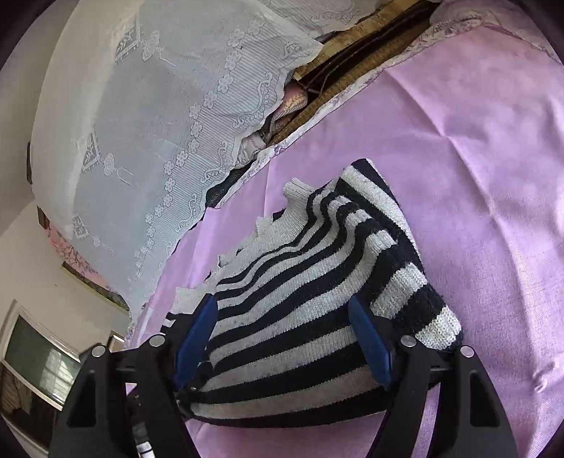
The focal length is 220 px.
nearest pick (point (x=212, y=84), point (x=303, y=396)): Point (x=303, y=396)
more distant: point (x=362, y=305) or point (x=454, y=154): Point (x=454, y=154)
point (x=360, y=343) observed depth: 9 cm
distance from camera to point (x=377, y=130): 21 cm
point (x=395, y=111) camera distance: 20 cm
Euclidean point (x=362, y=305)–point (x=360, y=343): 2 cm
point (x=377, y=130)–point (x=212, y=84) distance: 44 cm
